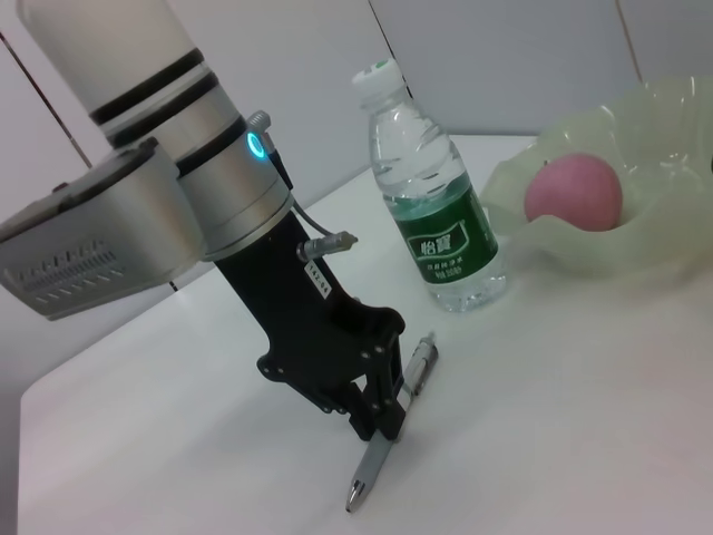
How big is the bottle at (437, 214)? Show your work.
True size ≈ 18.1 cm
Edges: (373, 65), (477, 306)
Apparent size = √((477 - 373)² + (306 - 65)²) = 262 px
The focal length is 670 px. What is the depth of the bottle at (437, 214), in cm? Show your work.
Distance from the camera = focal length · true size / apparent size = 670 · 18.1 / 262 = 46.3 cm
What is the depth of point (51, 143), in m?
0.758
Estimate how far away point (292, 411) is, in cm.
47.8
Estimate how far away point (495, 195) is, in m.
0.511
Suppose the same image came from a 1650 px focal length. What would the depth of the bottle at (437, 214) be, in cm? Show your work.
Distance from the camera = focal length · true size / apparent size = 1650 · 18.1 / 262 = 114.0 cm
